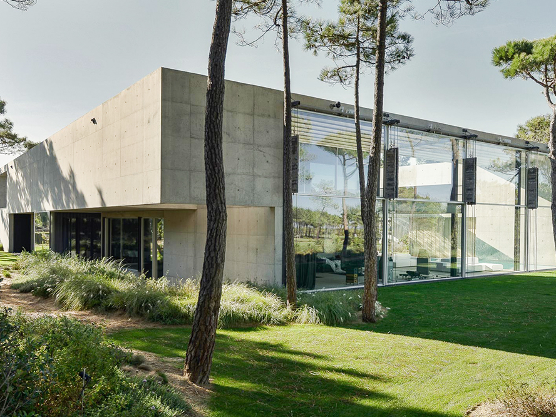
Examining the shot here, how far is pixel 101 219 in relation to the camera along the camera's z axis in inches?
794

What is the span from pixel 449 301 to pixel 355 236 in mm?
3084

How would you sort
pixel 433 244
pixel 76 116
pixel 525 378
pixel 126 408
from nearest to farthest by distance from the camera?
pixel 126 408, pixel 525 378, pixel 433 244, pixel 76 116

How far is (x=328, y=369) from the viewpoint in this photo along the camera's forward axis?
6.21 metres

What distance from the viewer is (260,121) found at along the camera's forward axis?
11912 mm

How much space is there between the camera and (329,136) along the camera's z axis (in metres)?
13.1

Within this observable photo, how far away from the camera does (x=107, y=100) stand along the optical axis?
13621mm

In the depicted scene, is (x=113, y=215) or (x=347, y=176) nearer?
(x=347, y=176)

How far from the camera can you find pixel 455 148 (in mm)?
16802

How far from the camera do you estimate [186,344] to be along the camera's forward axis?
7.25 meters

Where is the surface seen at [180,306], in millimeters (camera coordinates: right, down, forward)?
(-1819, 1823, 9017)

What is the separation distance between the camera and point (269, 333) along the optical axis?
824 cm

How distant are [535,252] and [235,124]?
15.3m

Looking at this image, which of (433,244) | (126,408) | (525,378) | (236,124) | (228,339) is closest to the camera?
(126,408)

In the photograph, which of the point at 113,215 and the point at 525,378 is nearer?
the point at 525,378

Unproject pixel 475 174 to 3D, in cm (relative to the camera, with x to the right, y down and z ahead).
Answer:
(704, -122, 1688)

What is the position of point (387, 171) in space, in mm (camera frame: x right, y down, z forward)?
(3360, -1139, 14577)

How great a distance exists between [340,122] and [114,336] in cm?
843

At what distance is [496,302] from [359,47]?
6941 mm

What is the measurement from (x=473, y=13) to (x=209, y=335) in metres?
7.94

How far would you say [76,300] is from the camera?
32.6 feet

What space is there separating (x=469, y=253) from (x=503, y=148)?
4.63 m
